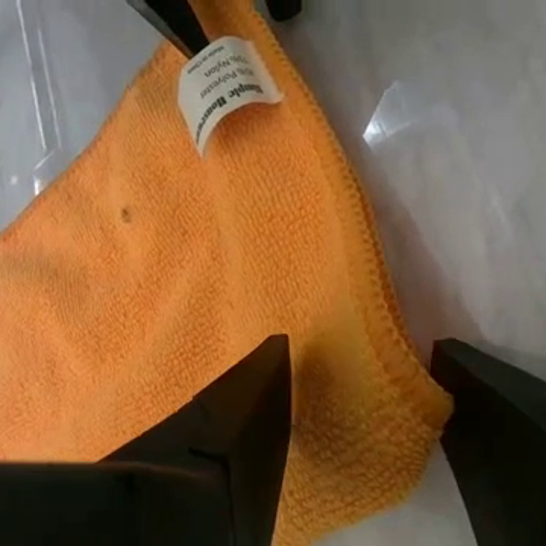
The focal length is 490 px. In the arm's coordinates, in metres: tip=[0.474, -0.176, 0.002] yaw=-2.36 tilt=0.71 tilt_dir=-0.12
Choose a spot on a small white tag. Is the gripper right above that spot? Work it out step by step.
Small white tag: at (225, 76)
Going straight down, the gripper lands at: (360, 363)
Offset right in the picture ~ -0.023 m
Offset up in the picture ~ 0.066 m
Picture right, in the arm's axes = (cos(yaw), sin(yaw)) = (cos(-2.36), sin(-2.36)) = (-0.710, -0.704)
Picture up, in the arm's axes = (-sin(yaw), cos(yaw)) = (0.704, -0.710)
Move = offset right * picture right + offset up * picture up = -0.023 * (-0.710, -0.704) + 0.066 * (0.704, -0.710) = (0.063, -0.031) m
Target = tip + move = (0.474, -0.176) + (0.063, -0.031) = (0.537, -0.207) m
Length of the move = sqrt(0.063**2 + (-0.031)**2) = 0.070 m
Lined up (within 0.02 m)? 0.070 >= 0.02, so no
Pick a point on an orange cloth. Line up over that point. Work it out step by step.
Orange cloth: at (181, 255)
Going straight down, the gripper lands at: (360, 363)
Offset right in the picture ~ -0.050 m
Offset up in the picture ~ 0.030 m
Picture right, in the arm's axes = (cos(yaw), sin(yaw)) = (cos(-2.36), sin(-2.36)) = (-0.710, -0.704)
Picture up, in the arm's axes = (-sin(yaw), cos(yaw)) = (0.704, -0.710)
Move = offset right * picture right + offset up * picture up = -0.050 * (-0.710, -0.704) + 0.030 * (0.704, -0.710) = (0.057, 0.014) m
Target = tip + move = (0.474, -0.176) + (0.057, 0.014) = (0.531, -0.162) m
Length of the move = sqrt(0.057**2 + 0.014**2) = 0.059 m
Lined up before the move (within 0.02 m)? 0.059 >= 0.02, so no
